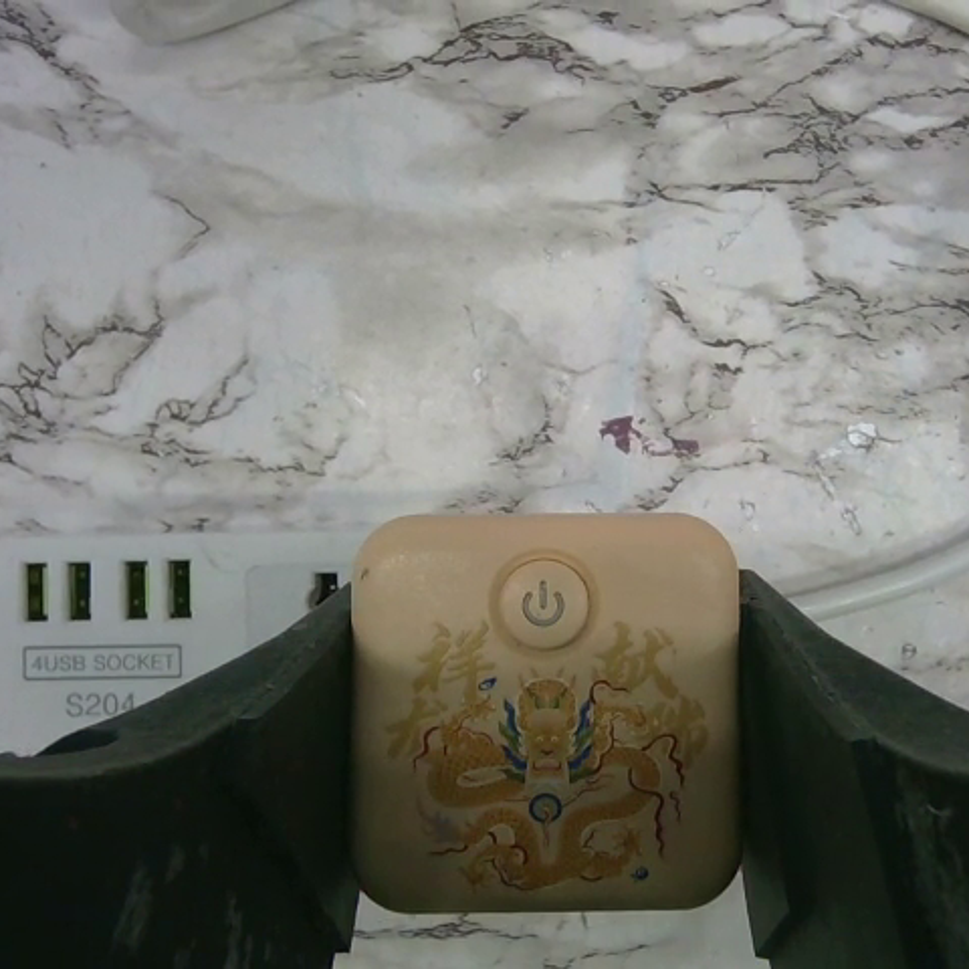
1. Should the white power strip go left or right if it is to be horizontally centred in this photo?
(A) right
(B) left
A
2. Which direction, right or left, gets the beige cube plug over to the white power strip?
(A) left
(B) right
A
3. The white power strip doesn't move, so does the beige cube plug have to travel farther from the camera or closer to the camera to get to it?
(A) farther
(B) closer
A
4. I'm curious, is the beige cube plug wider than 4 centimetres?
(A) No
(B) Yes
B
